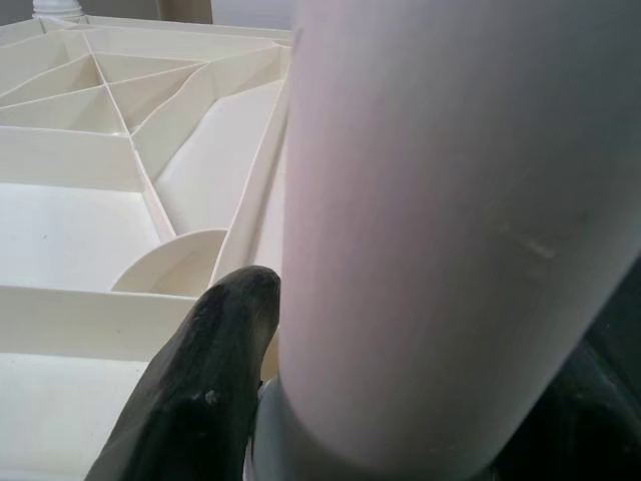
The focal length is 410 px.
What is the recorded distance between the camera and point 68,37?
1.157ft

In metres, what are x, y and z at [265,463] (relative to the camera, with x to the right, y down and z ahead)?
(-0.009, 0.037, 0.065)

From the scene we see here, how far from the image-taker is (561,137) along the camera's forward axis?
4.3cm

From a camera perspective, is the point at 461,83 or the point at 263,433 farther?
the point at 263,433

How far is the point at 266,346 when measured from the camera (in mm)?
75

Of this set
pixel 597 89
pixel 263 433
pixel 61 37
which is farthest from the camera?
pixel 61 37

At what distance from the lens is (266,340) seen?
0.075 m

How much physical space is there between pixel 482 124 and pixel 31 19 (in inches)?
18.57

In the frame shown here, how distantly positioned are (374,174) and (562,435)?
1.76 inches

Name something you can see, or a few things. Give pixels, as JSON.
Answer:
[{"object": "leg", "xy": [451, 229]}]

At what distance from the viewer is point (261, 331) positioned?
0.073 metres

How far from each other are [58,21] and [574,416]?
0.476 meters

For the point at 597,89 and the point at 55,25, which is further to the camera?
the point at 55,25

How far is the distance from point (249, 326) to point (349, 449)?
0.025 metres

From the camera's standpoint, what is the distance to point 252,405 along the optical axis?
6.5 cm

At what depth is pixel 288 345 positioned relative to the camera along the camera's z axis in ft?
0.197

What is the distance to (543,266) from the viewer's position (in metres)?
0.051

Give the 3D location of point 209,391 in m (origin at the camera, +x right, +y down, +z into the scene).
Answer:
(-0.016, 0.022, 0.057)
